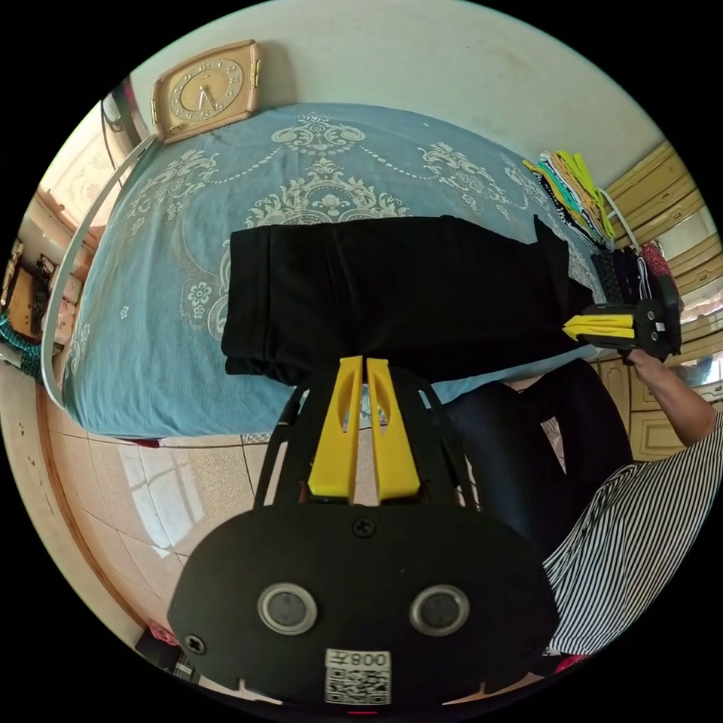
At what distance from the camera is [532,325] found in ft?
1.391

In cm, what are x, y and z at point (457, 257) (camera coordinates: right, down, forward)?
(20.9, -24.4, 40.8)

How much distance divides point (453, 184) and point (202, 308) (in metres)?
0.766

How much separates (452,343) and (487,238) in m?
0.343

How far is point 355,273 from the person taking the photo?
34.5 cm

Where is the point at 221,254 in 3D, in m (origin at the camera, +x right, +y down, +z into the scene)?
(-0.288, -0.227, 0.337)

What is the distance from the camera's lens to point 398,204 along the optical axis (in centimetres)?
43.1

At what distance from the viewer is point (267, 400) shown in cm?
31.7

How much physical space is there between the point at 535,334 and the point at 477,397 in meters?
0.238

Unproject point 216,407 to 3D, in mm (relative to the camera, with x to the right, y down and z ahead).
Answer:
(-245, 68, 299)

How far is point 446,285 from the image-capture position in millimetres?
387

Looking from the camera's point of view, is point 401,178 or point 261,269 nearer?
point 261,269

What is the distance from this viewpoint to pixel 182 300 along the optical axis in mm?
309

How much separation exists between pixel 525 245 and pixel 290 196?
689 mm

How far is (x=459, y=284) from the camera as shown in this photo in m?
0.396

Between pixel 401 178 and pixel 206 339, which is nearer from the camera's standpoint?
pixel 206 339

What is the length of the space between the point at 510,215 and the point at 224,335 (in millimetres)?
909

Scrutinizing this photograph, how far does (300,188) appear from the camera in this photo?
0.392 m

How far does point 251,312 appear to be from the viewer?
0.288 meters

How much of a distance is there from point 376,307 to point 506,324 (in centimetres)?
30.6

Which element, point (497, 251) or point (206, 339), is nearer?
point (206, 339)
